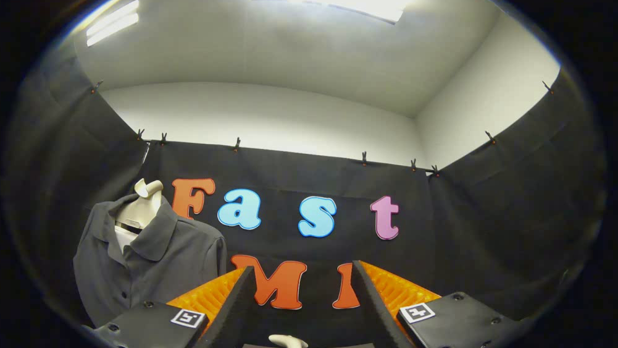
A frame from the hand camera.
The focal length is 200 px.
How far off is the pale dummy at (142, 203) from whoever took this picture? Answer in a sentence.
The distance between the lens and the pale dummy at (142, 203) is 36 centimeters.

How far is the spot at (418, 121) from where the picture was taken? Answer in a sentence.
Seen from the camera, the spot at (418, 121) lies at a depth of 242 centimeters.

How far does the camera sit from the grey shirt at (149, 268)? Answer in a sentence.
The grey shirt at (149, 268) is at a depth of 26 centimeters.

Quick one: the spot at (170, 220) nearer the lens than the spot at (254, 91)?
yes

